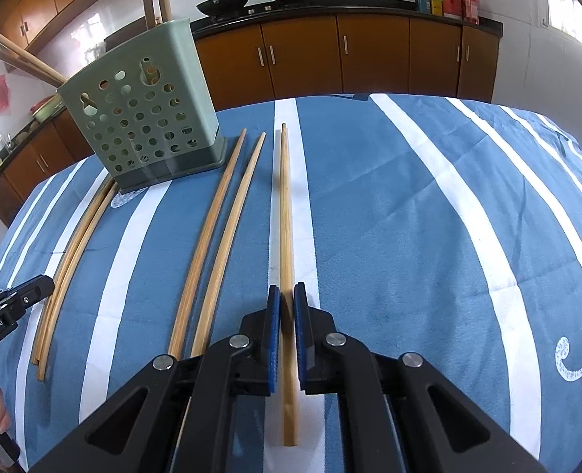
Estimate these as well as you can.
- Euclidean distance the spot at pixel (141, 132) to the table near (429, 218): 25 cm.
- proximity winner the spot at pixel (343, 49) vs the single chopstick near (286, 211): The single chopstick near (286, 211).
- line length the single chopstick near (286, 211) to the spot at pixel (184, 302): 9 cm.
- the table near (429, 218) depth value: 15 cm.
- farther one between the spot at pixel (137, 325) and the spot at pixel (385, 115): The spot at pixel (385, 115).
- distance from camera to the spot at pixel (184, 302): 13 cm.
